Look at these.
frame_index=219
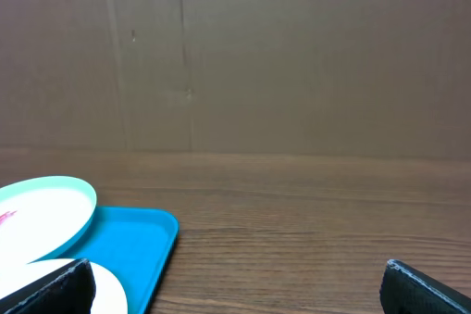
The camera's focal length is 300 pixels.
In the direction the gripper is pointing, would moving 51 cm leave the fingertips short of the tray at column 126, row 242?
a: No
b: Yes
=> a
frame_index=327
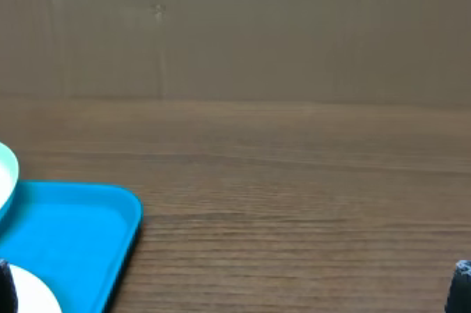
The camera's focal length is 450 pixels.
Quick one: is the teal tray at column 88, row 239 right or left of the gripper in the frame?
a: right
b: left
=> b
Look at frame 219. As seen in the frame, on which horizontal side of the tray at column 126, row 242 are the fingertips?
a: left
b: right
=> b
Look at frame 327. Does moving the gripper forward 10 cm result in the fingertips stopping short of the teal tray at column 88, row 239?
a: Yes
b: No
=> a
